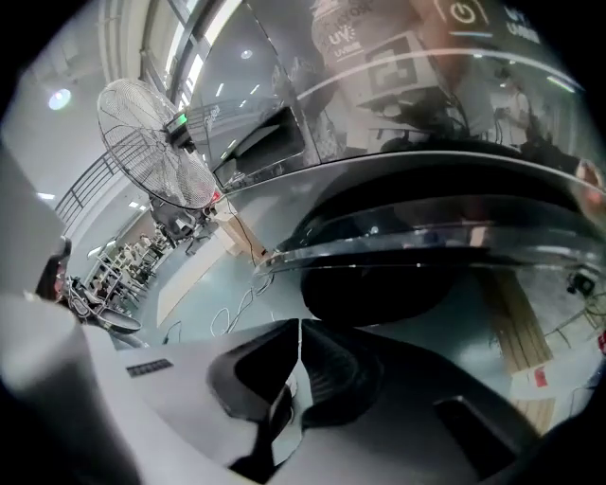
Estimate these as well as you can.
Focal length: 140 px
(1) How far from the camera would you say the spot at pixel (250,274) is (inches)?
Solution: 46.9 in
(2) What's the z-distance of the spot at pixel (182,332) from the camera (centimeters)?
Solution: 97.7 cm
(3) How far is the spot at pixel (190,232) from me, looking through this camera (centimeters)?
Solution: 208.2 cm
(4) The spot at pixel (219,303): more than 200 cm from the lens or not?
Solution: nope
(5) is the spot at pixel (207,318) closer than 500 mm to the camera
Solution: nope
